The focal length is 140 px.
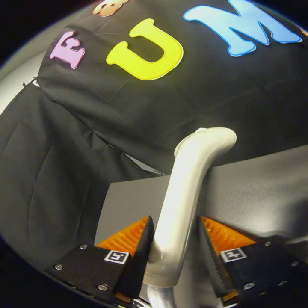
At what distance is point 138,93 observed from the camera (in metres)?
0.59

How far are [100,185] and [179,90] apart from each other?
0.78 m

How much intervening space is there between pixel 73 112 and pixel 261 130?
1.06 metres

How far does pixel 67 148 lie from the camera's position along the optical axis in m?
0.78

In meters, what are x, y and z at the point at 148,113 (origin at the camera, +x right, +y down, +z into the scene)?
(-0.028, -0.226, 0.668)

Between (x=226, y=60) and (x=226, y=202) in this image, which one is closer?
(x=226, y=202)

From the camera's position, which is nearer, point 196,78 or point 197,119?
point 196,78

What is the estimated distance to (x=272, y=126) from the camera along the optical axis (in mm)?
417

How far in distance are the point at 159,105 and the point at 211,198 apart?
0.57 metres

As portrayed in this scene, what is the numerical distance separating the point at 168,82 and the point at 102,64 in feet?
1.14

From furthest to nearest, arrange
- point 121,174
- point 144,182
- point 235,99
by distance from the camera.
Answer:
1. point 121,174
2. point 235,99
3. point 144,182

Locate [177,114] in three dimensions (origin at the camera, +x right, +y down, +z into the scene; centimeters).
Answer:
(10.4, -21.2, 62.1)

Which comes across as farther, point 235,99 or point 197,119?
point 197,119

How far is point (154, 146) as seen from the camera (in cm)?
81.5

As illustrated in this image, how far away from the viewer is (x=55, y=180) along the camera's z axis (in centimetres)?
69.1

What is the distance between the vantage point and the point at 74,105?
751 millimetres

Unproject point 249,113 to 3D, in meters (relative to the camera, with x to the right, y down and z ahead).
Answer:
(0.370, -0.192, 0.443)

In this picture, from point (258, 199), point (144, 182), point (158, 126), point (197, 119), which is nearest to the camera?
point (258, 199)

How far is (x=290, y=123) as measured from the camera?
35.9 cm

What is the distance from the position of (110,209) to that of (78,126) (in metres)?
0.72

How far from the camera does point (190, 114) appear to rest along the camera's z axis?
1.964 ft

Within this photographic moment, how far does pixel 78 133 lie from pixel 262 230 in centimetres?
98.7

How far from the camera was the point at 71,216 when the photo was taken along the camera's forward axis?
26.24 inches
